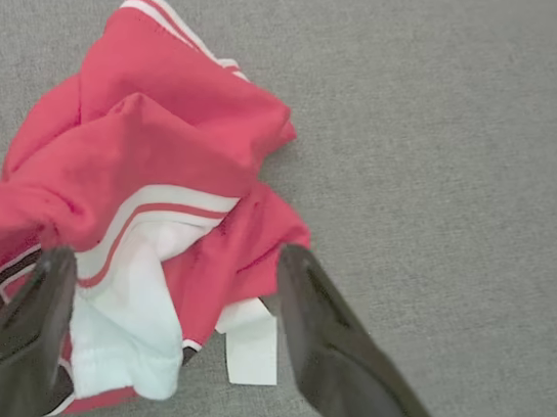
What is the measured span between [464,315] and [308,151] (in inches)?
5.24

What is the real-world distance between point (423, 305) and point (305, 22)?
21.1 centimetres

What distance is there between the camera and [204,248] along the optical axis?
0.835 feet

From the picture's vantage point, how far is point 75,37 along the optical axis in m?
0.313

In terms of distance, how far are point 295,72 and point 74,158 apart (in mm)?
206

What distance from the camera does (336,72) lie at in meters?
0.372

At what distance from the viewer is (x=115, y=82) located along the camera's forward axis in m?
0.231

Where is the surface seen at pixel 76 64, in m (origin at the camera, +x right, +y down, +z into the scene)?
(-0.127, -0.091, 0.304)

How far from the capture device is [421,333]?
0.320m

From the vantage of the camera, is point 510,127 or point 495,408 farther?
point 510,127

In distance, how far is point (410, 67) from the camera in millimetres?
400

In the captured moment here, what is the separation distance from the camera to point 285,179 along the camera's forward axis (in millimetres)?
322

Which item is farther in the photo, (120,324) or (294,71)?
(294,71)

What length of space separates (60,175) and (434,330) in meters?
0.237

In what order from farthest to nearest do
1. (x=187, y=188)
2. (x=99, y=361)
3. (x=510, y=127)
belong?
(x=510, y=127) > (x=187, y=188) > (x=99, y=361)

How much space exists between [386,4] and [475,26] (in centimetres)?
7.9

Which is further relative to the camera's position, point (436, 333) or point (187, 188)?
point (436, 333)

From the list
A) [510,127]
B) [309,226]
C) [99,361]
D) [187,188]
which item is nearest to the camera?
[99,361]

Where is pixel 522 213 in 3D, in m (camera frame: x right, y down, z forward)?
(0.160, 0.002, 0.382)

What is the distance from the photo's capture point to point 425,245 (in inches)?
13.46

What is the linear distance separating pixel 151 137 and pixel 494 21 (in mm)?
357

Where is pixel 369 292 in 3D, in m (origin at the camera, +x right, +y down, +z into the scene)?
(0.050, 0.049, 0.316)

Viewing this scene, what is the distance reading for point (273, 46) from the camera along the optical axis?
1.186 feet
